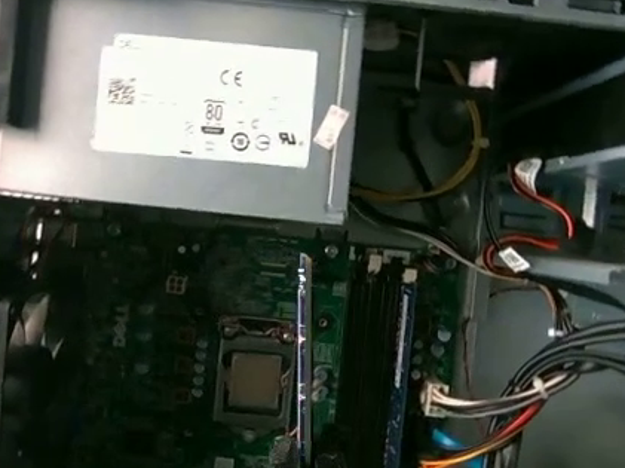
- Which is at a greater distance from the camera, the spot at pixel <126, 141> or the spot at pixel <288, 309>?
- The spot at pixel <288, 309>
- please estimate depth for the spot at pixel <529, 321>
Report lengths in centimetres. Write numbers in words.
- Thirty-nine centimetres
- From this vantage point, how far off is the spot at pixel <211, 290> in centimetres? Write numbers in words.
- Thirty-five centimetres
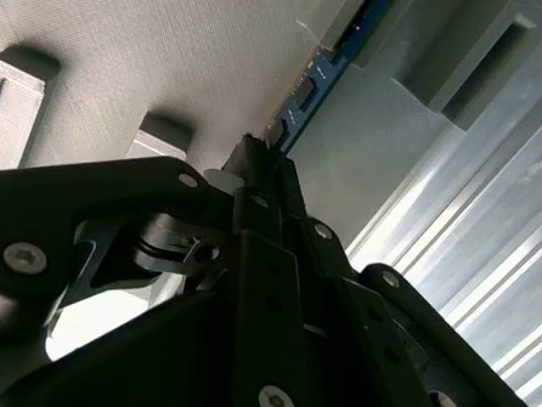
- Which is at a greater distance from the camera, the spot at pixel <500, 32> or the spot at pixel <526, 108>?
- The spot at pixel <526, 108>
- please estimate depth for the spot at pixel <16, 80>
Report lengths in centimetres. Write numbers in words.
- Fourteen centimetres
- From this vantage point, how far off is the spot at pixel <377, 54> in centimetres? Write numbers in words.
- Fifteen centimetres
